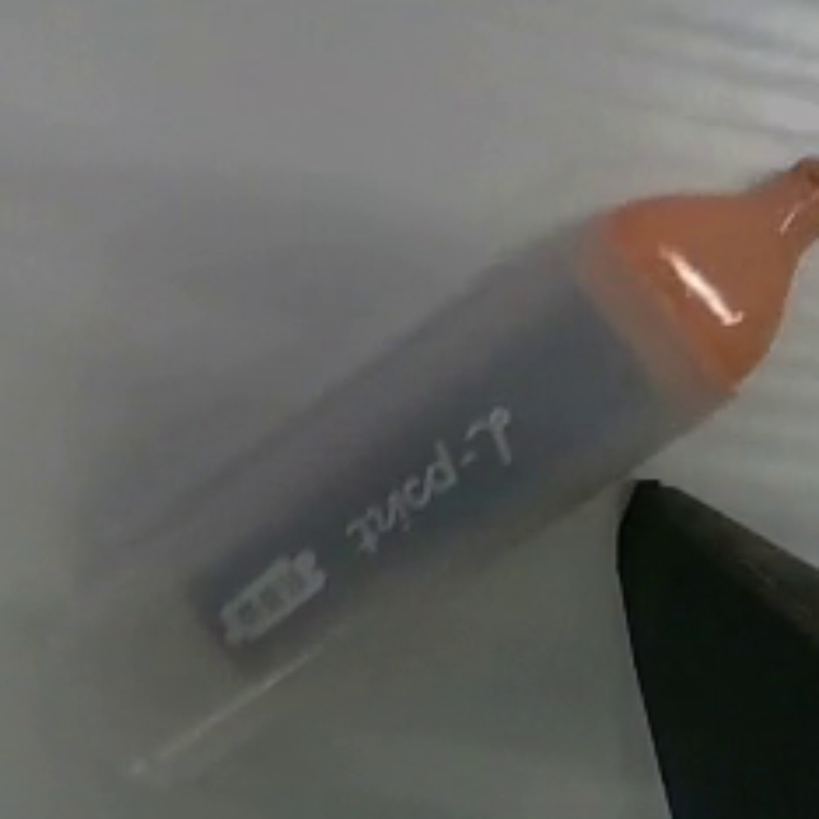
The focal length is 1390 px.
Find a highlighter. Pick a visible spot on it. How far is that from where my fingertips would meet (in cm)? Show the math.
Where the fingertips would meet: pixel (224, 528), depth ≈ 14.9 cm
Highlighter: pixel (596, 341), depth ≈ 14.9 cm
Ahead = object depth - fingertip depth = 14.9 - 14.9 = 0.0 cm
Right of the fingertips ≈ 4.0 cm
Down from the fingertips ≈ -2.0 cm
Distance = √(ahead² + right² + down²) = √(0.0² + 4.0² + (-2.0)²) = 4.5 cm
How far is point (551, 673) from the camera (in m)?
0.154
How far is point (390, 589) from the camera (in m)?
0.157
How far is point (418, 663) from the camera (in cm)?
15.7
